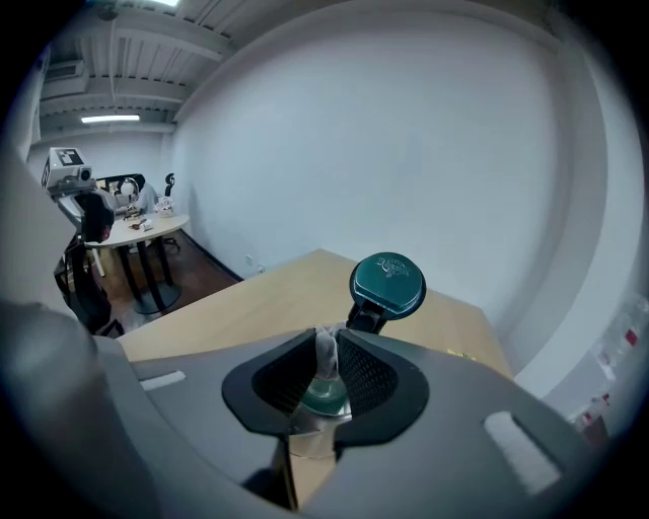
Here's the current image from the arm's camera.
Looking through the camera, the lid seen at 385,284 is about 159 mm away.
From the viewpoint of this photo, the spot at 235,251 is 1506 mm away.
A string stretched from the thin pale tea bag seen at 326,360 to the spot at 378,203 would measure 768 mm.
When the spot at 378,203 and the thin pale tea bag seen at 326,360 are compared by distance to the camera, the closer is the thin pale tea bag seen at 326,360.
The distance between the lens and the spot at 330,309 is 470 mm.
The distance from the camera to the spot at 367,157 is 685 mm.
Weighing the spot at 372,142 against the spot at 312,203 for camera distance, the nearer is the spot at 372,142.
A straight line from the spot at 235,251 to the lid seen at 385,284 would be 1699 mm long.
